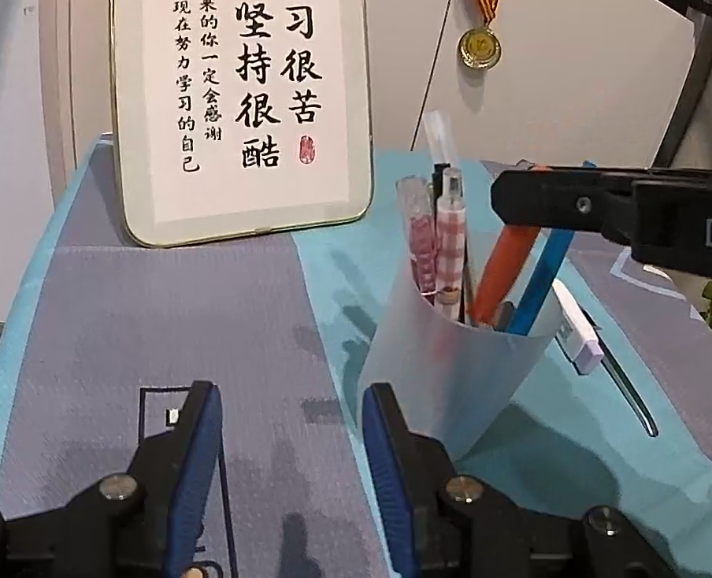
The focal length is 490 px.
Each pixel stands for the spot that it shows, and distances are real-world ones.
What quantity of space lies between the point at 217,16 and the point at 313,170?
0.438 feet

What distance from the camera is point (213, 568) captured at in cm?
16.4

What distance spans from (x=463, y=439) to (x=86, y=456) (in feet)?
0.572

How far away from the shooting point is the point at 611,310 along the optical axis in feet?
1.238

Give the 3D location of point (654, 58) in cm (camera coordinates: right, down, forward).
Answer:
(56.8, -41.3, 69.6)

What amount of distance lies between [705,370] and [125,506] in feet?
1.477

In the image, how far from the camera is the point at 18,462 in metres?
0.168

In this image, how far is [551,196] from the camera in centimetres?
13.9

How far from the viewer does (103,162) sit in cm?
37.3

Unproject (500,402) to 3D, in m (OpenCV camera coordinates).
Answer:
(0.064, 0.050, 0.203)

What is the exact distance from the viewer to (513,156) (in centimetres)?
78.5

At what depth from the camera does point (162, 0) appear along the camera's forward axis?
0.846 ft

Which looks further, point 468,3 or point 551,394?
point 468,3

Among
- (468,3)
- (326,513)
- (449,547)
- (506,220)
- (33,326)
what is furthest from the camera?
(468,3)

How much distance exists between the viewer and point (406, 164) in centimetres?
49.7

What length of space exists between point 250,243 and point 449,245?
20.2cm

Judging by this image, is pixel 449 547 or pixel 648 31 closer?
pixel 449 547

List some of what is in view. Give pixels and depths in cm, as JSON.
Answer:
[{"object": "blue pen", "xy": [540, 281], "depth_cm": 19.5}, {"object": "translucent white pen cup", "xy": [454, 360], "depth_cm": 18.0}, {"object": "framed calligraphy board", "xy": [241, 76], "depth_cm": 30.2}, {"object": "black pen", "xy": [631, 391], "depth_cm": 30.0}, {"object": "white eraser-like pen", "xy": [580, 324], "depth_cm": 31.3}, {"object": "medal", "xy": [481, 45], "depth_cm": 62.8}]
